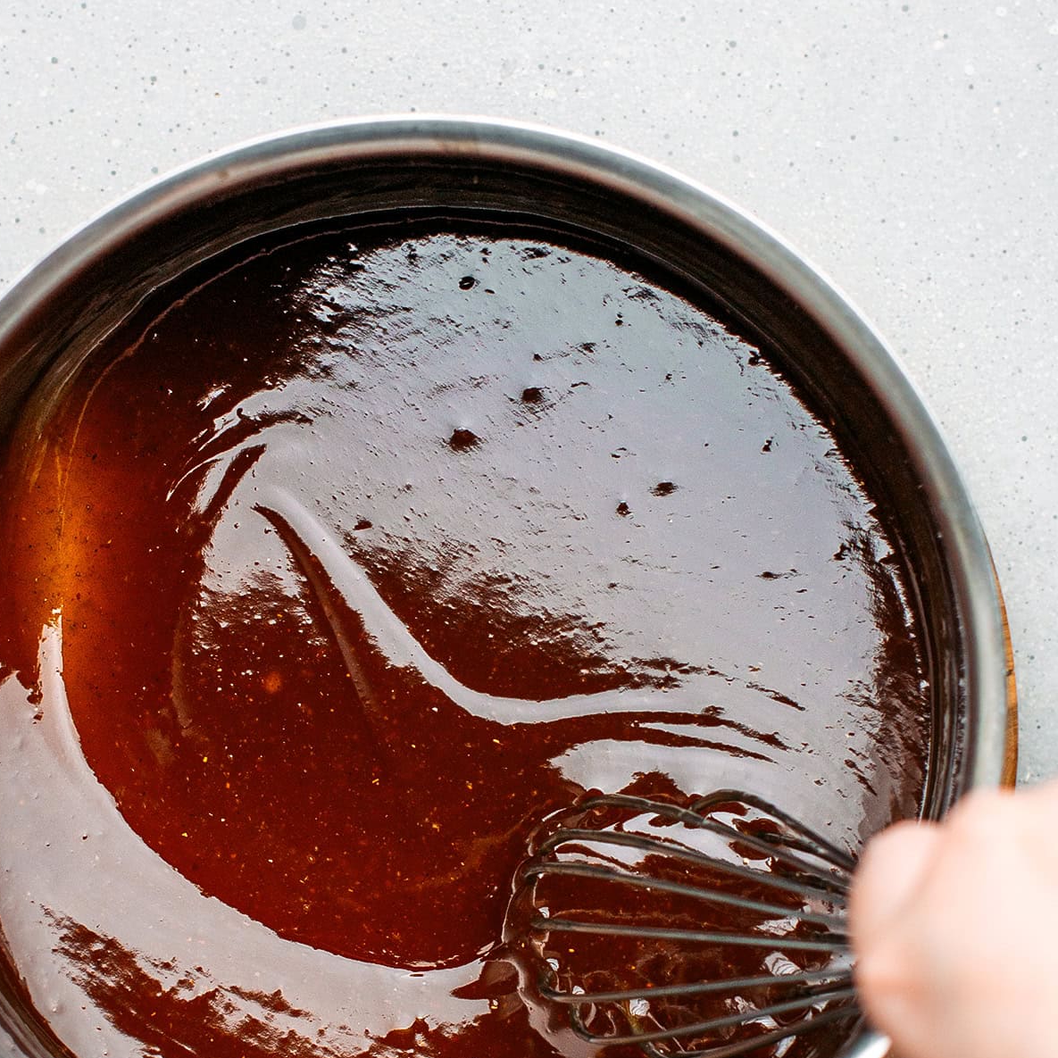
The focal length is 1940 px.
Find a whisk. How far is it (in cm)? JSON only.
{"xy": [683, 924], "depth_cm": 35.1}
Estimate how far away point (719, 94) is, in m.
0.397
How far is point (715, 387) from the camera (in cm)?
36.1
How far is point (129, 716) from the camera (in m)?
0.365
